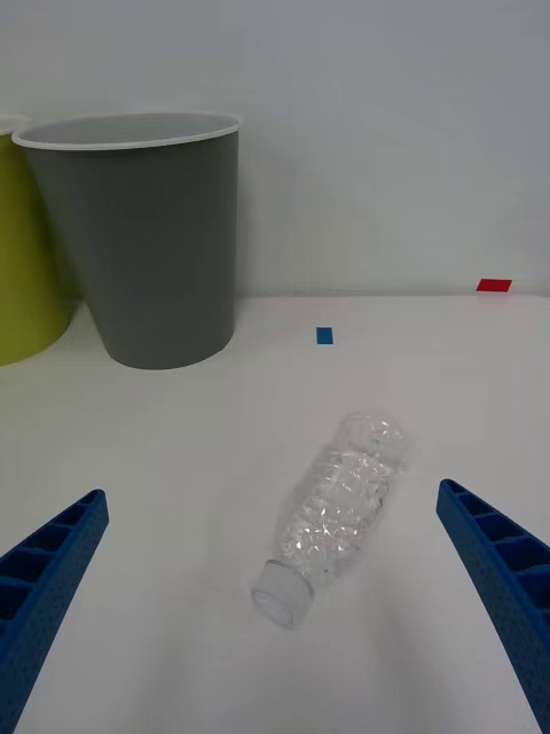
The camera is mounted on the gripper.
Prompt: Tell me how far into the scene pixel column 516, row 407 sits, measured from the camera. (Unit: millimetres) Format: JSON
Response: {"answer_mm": 436}

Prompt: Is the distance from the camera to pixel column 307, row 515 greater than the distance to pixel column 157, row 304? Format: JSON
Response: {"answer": false}

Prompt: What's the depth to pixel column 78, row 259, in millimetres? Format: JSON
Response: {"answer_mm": 428}

